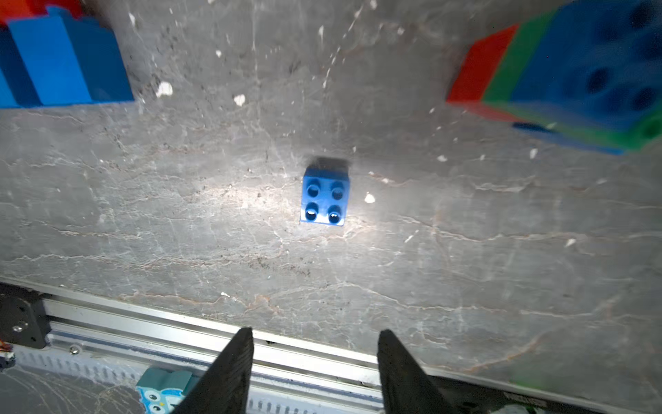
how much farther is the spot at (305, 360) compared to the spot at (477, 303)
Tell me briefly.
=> Measured from the camera, the spot at (305, 360) sits behind the spot at (477, 303) by 3.9 centimetres.
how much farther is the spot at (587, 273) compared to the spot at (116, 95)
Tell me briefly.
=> Measured from the camera, the spot at (587, 273) sits behind the spot at (116, 95) by 3.8 centimetres.
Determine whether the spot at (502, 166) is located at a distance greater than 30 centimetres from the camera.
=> No
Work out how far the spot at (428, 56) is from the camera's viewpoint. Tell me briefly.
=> The spot at (428, 56) has a depth from the camera of 14.1 centimetres.
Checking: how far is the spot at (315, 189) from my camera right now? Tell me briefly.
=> The range from the camera to the spot at (315, 189) is 15.5 centimetres.
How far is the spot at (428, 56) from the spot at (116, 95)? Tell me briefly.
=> distance from the spot at (428, 56) to the spot at (116, 95) is roughly 19.8 centimetres
